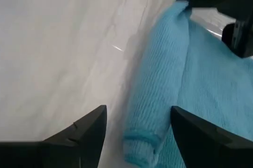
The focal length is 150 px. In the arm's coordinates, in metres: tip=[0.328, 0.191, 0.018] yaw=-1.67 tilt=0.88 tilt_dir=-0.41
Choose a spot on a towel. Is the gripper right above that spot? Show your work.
Towel: pixel (152, 107)
Where the gripper would land: (137, 111)
Offset right in the picture ≈ 0.011 m
Offset up in the picture ≈ 0.003 m
Picture right, in the arm's axes = (cos(yaw), sin(yaw)) = (cos(-1.67), sin(-1.67)) = (-0.099, -0.995)
Picture up, in the arm's axes = (-sin(yaw), cos(yaw)) = (0.995, -0.099)
Move = offset right × picture right + offset up × picture up = 0.011 × (-0.099, -0.995) + 0.003 × (0.995, -0.099) = (0.002, -0.011) m
Target = tip + move = (0.328, 0.191) + (0.002, -0.011) = (0.330, 0.180) m
Distance to move = √(0.002² + (-0.011)²) = 0.011 m
Lined up (within 0.02 m)? 0.011 < 0.02, so yes
